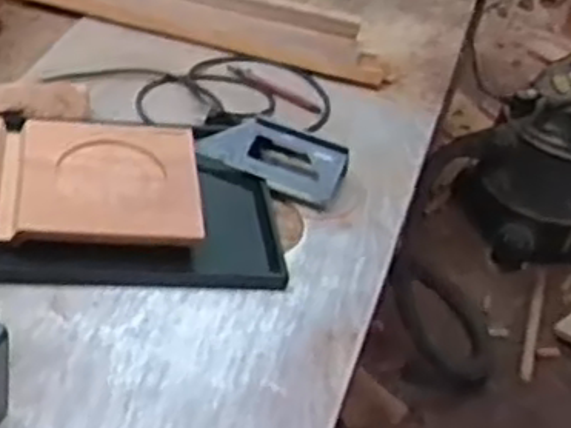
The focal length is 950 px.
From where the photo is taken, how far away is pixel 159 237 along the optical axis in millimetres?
921

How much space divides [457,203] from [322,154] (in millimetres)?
1444

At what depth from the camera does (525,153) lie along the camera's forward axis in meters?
2.314

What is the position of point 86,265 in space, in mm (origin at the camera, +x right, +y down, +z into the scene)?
(-195, 51, 922)

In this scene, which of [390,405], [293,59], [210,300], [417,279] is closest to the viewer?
[210,300]

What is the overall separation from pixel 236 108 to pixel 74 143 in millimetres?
262

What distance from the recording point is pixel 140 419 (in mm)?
793

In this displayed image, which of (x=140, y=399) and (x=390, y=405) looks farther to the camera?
(x=390, y=405)

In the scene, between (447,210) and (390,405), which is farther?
(447,210)

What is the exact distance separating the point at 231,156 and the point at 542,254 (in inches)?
61.60

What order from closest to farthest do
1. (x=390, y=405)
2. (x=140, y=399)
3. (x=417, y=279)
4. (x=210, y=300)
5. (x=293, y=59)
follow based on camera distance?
(x=140, y=399) → (x=210, y=300) → (x=293, y=59) → (x=390, y=405) → (x=417, y=279)

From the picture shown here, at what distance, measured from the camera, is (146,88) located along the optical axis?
1165mm

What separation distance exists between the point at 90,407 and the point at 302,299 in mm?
249

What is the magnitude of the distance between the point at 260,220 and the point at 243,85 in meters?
0.247

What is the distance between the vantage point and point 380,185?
3.597 ft

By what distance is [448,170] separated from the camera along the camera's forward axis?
2.410 metres

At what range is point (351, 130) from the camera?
1.176 metres

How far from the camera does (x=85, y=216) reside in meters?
0.914

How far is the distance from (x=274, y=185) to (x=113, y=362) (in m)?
0.301

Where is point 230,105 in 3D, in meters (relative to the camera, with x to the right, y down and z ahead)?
(-0.069, -0.135, 1.182)

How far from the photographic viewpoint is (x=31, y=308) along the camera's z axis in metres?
0.871

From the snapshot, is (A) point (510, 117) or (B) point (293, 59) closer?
(B) point (293, 59)

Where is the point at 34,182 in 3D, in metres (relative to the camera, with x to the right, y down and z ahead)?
(-0.252, -0.032, 0.936)
